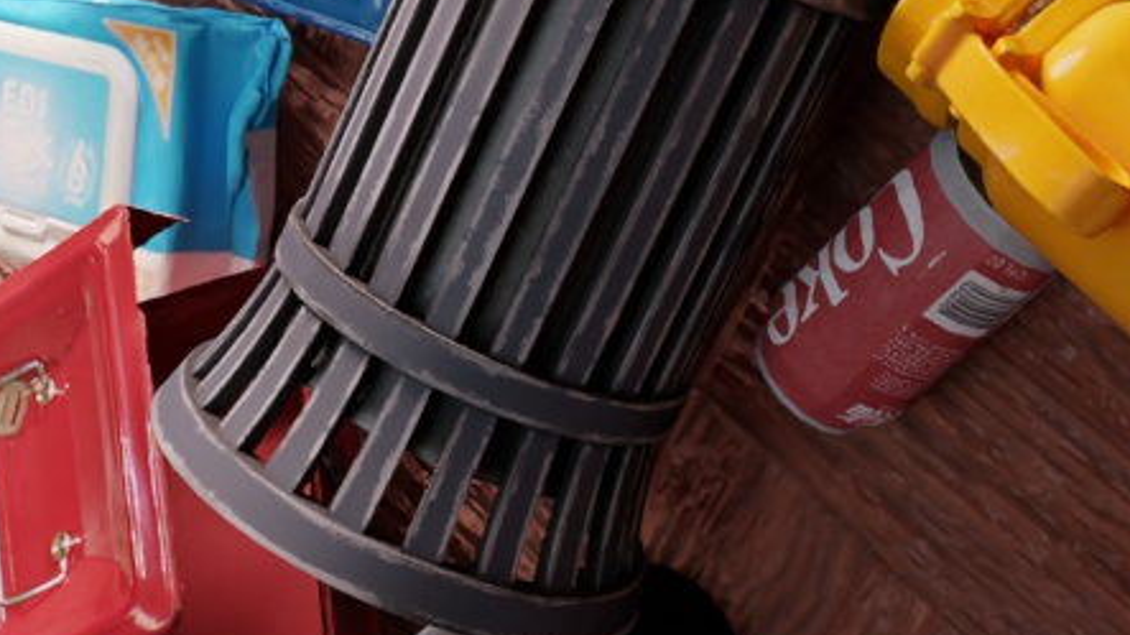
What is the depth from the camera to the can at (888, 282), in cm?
70.4
